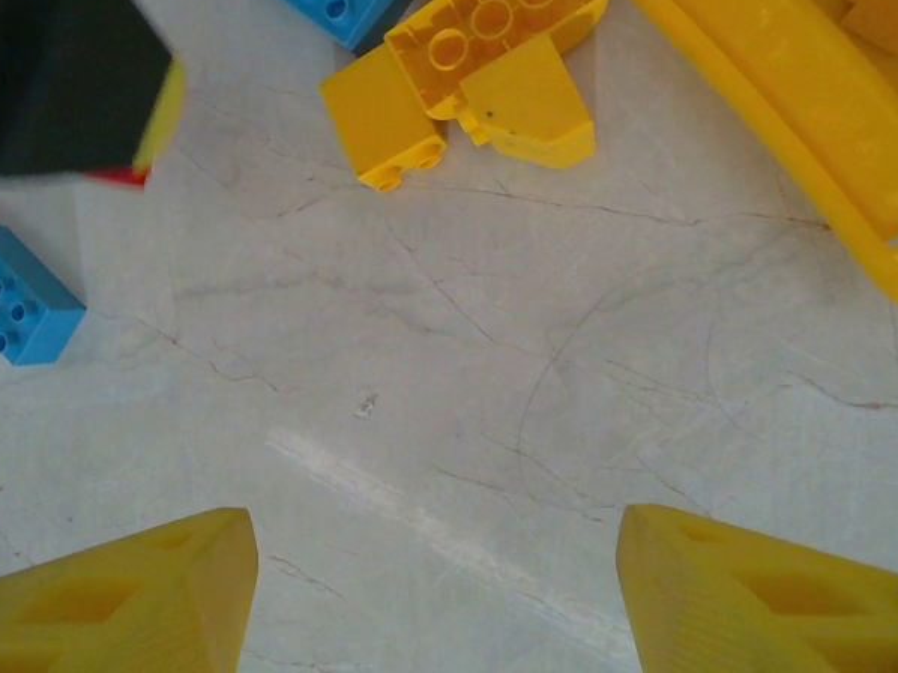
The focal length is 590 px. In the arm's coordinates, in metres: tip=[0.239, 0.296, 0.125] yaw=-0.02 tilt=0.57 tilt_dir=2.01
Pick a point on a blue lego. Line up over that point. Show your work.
Blue lego: at (9, 296)
Where the gripper would land: (525, 432)
Offset right in the picture ≈ -0.210 m
Offset up in the picture ≈ 0.053 m
Picture right, in the arm's axes = (cos(yaw), sin(yaw)) = (cos(-0.02), sin(-0.02)) = (1.000, -0.020)
Picture up, in the arm's axes = (-sin(yaw), cos(yaw)) = (0.020, 1.000)
Move = offset right × picture right + offset up × picture up = -0.210 × (1.000, -0.020) + 0.053 × (0.020, 1.000) = (-0.209, 0.057) m
Goal = tip + move = (0.239, 0.296) + (-0.209, 0.057) = (0.030, 0.353) m
Length of the move = √((-0.209)² + 0.057²) = 0.217 m
Lined up before moving (within 0.02 m)? 0.217 ≥ 0.02, so no
